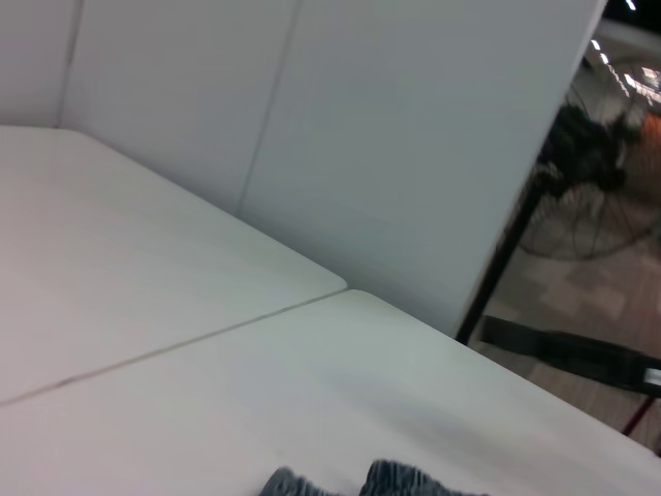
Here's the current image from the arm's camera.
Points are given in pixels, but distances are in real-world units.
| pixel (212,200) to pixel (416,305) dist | 36 cm |
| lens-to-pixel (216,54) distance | 94 cm |
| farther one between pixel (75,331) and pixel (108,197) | pixel (108,197) |
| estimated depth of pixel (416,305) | 87 cm |
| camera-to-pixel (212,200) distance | 99 cm |
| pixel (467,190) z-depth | 81 cm |
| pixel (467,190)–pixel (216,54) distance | 42 cm |
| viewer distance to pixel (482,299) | 174 cm |
